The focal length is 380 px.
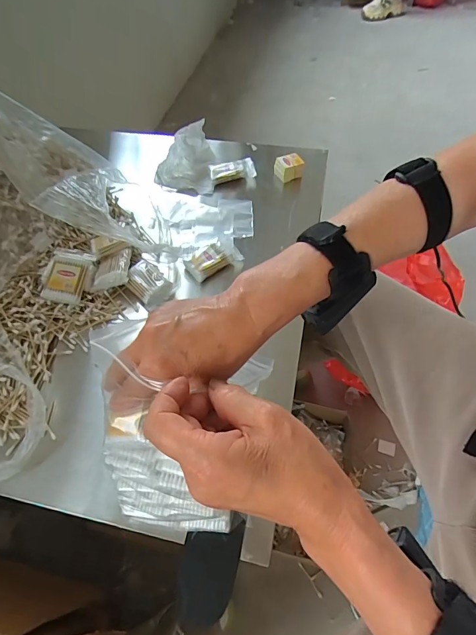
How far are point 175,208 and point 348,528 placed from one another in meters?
0.65

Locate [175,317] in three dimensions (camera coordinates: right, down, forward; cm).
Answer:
(-4.9, 0.0, 29.7)

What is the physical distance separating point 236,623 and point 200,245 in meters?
0.69

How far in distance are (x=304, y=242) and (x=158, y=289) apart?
343 millimetres

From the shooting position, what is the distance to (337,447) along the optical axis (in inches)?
35.60

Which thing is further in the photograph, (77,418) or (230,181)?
(230,181)

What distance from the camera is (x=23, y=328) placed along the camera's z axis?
545mm

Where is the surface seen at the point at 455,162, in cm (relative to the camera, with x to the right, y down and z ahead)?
(15.9, -11.4, 29.0)

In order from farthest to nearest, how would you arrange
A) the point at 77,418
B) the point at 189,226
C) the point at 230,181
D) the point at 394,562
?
the point at 230,181 > the point at 189,226 > the point at 77,418 > the point at 394,562

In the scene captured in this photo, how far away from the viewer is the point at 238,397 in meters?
0.25

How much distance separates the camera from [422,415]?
1.462 ft

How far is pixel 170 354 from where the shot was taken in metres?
0.28

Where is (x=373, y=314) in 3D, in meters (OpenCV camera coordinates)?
(0.186, -0.004, 0.537)

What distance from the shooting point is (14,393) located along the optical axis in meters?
0.51

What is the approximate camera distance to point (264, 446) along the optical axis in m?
0.23

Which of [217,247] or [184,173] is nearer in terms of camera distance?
[217,247]

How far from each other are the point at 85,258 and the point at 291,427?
19.12 inches

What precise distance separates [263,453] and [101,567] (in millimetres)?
798

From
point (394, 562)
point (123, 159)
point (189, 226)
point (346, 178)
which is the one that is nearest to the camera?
point (394, 562)

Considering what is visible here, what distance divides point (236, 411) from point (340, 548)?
0.10 metres

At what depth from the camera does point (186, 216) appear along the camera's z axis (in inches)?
28.30

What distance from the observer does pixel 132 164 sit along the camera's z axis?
90.6 centimetres

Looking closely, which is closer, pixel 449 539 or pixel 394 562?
pixel 394 562
